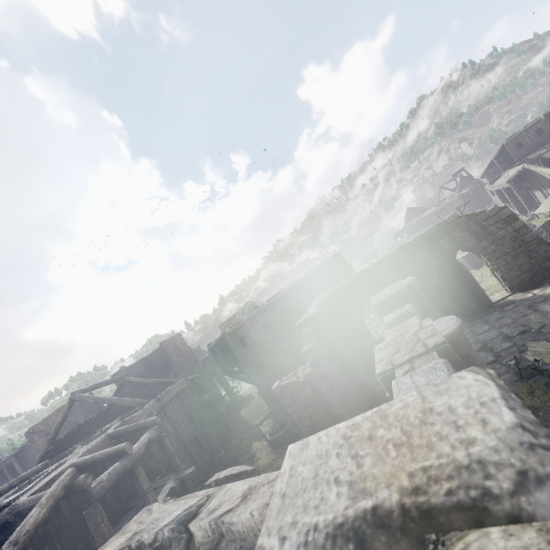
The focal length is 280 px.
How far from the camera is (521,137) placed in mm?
38875

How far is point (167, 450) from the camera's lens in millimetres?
12906

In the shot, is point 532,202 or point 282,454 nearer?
point 282,454

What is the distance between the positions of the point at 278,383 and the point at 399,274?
1165 centimetres

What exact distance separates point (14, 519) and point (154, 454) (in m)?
6.88

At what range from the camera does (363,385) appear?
15344mm

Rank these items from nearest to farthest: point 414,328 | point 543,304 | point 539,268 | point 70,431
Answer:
point 414,328
point 543,304
point 539,268
point 70,431

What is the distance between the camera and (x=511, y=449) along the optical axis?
0.46m

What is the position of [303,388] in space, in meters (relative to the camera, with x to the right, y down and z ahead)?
(1.09, 4.29, 10.43)

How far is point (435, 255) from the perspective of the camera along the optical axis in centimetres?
1747

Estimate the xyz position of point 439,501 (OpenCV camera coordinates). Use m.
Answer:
(0.28, 0.38, 0.46)

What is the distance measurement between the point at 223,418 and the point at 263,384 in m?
5.01

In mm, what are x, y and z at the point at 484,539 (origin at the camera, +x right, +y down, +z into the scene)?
(292, 369, 384)

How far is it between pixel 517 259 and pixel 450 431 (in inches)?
825

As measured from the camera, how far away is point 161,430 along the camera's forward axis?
13.1 m

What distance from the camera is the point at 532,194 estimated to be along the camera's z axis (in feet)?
109

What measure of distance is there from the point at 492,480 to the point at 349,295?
64.9 feet

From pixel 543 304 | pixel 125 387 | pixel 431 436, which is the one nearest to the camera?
pixel 431 436

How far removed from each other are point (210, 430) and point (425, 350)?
1635 centimetres

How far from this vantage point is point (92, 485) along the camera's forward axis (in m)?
9.03

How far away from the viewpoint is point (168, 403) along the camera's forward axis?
61.3 feet

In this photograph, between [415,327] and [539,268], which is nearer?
[415,327]
